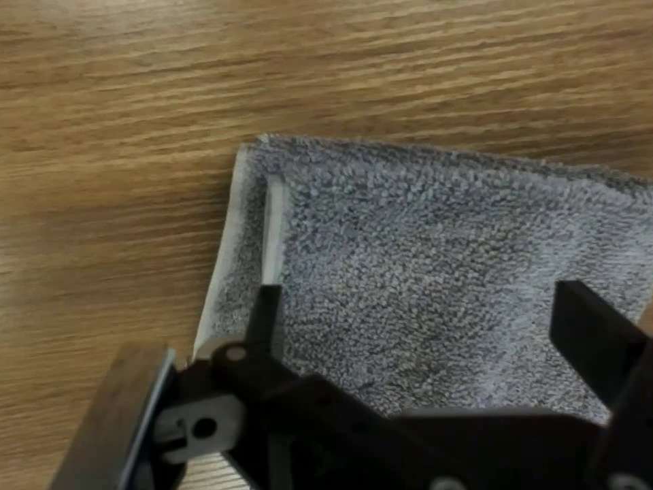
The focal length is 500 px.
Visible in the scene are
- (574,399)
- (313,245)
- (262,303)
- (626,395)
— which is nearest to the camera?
(626,395)

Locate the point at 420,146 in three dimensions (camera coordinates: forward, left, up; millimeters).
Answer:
(173, -33, 34)

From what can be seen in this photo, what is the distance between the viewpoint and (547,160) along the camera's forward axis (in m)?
0.20

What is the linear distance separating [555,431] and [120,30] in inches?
6.93

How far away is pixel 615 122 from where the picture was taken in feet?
0.64

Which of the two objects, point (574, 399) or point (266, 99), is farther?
point (574, 399)

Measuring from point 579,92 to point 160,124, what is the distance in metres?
0.16

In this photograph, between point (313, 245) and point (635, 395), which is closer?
point (635, 395)

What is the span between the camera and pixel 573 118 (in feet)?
0.63

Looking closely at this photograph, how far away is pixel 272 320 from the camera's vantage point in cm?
13.1

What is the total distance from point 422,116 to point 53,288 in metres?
0.16

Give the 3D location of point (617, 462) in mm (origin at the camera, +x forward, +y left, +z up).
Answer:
(74, -44, -33)

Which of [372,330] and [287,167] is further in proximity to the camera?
[372,330]

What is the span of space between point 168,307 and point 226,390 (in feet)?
0.36

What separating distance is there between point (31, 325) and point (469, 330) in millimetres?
178

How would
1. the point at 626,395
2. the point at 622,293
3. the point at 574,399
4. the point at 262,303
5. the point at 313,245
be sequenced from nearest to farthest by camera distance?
the point at 626,395
the point at 262,303
the point at 313,245
the point at 622,293
the point at 574,399

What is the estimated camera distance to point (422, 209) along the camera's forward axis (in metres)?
0.17

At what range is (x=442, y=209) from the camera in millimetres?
166

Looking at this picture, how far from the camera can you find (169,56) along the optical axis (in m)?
0.18

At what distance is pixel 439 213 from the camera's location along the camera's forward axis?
0.17m

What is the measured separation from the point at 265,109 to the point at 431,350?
0.357 ft

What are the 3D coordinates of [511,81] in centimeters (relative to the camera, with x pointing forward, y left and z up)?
(18.6, -6.9, 6.1)

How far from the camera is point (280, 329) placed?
14.7 centimetres
